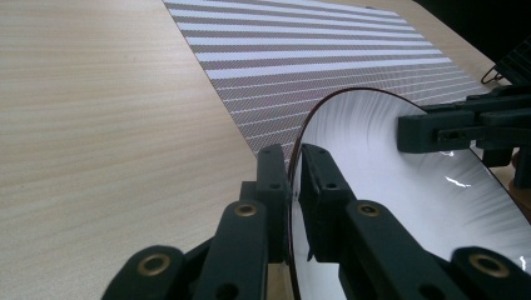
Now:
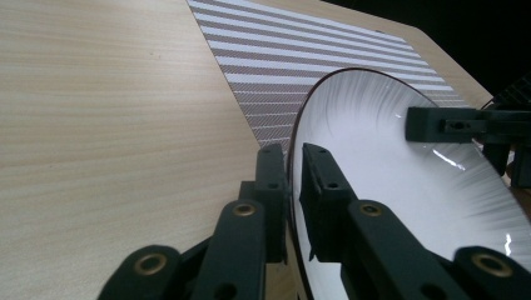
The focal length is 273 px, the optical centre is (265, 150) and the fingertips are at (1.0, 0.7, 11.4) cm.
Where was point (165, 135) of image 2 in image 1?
[145, 141]
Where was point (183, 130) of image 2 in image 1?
[163, 134]
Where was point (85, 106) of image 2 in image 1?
[57, 119]
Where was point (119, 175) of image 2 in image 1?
[97, 188]
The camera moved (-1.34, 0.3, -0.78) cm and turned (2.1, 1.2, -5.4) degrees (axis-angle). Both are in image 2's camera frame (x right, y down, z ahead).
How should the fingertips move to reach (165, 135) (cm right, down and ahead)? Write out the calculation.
Same point in image 1: (145, 141)
Lens distortion: small
With the camera's turn undone = (145, 141) rotated by (-2.1, -1.2, 5.4) degrees = (139, 139)
Shift in x = 139 − 165 = -26 px
Pixels from centre = 139 − 265 = -126 px
Depth = (focal length × move right − pixels from centre × move ahead) ÷ shift = (273 × (-1.34) − (-126) × (-0.78)) ÷ (-26) = (-365.82 − 98.28) ÷ (-26) = -464.1 ÷ (-26) = 17.9 cm
Right of the camera = (x − centre x) × depth ÷ focal length = (165 − 265) × 17.9 ÷ 273 = -6.6 cm
Down from the camera = (y − centre y) × depth ÷ focal length = (135 − 150) × 17.9 ÷ 273 = -1.0 cm
From the fingertips = (right, down, depth) − fingertips = (-6.6, -1.0, 17.9) − (1.0, 0.7, 11.4) = (-7.6, -1.7, 6.5) cm
Between the fingers? no
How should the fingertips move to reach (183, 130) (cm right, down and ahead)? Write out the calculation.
Same point in image 1: (163, 134)
Lens distortion: small
With the camera's turn undone = (163, 134) rotated by (-2.1, -1.2, 5.4) degrees = (158, 134)
Shift in x = 158 − 183 = -25 px
Pixels from centre = 158 − 265 = -107 px
Depth = (focal length × move right − pixels from centre × move ahead) ÷ shift = (273 × (-1.34) − (-107) × (-0.78)) ÷ (-25) = (-365.82 − 83.46) ÷ (-25) = -449.28 ÷ (-25) = 18.0 cm
Right of the camera = (x − centre x) × depth ÷ focal length = (183 − 265) × 18.0 ÷ 273 = -5.4 cm
Down from the camera = (y − centre y) × depth ÷ focal length = (130 − 150) × 18.0 ÷ 273 = -1.3 cm
From the fingertips = (right, down, depth) − fingertips = (-5.4, -1.3, 18.0) − (1.0, 0.7, 11.4) = (-6.4, -2.0, 6.6) cm
Between the fingers? no
